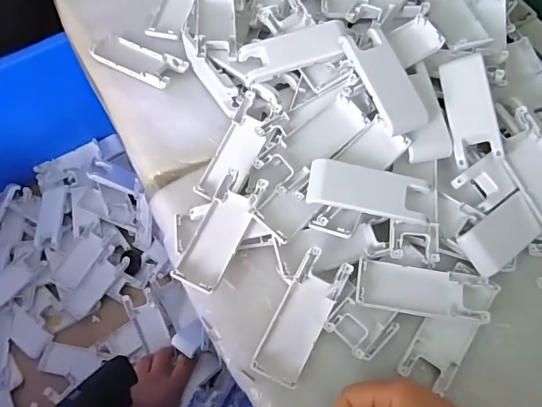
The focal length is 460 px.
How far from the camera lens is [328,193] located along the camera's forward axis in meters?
0.366

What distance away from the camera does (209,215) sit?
0.395 meters

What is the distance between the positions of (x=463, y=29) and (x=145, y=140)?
1.080 ft

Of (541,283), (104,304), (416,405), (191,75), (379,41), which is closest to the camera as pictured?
(416,405)

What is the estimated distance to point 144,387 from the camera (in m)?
0.545

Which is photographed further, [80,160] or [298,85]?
[80,160]

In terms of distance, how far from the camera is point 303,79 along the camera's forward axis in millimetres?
427

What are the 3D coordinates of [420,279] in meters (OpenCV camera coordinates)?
(0.123, 0.062, 0.368)

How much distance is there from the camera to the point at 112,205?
692mm

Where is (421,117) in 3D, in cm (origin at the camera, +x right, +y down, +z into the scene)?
(12.7, -7.3, 37.8)

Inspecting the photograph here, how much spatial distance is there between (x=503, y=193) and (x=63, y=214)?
60.0 centimetres

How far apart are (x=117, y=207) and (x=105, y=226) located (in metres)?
0.035

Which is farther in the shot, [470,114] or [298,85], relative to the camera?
[298,85]

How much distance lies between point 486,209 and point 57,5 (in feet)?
1.712

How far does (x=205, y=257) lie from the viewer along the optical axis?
0.386 meters

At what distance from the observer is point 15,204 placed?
0.716m

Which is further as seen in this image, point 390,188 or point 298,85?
point 298,85

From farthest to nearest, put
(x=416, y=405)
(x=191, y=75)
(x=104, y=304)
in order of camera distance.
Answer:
(x=104, y=304)
(x=191, y=75)
(x=416, y=405)

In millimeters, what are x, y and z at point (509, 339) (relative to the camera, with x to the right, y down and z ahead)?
(197, 111, 365)

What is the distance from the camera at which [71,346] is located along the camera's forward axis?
25.61 inches

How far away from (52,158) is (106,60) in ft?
1.040

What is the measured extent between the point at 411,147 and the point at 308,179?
0.094m

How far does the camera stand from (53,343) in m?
0.649
